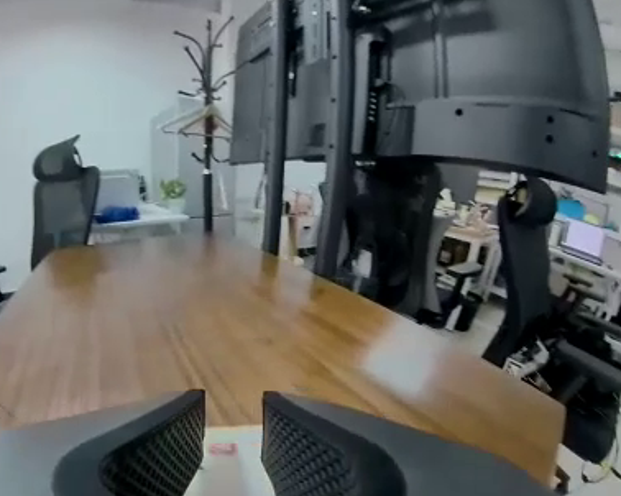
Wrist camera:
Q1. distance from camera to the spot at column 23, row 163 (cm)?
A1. 103.3 centimetres.

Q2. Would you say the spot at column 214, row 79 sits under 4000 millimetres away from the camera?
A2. Yep.

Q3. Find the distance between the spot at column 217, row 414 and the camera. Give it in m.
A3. 0.164 metres.

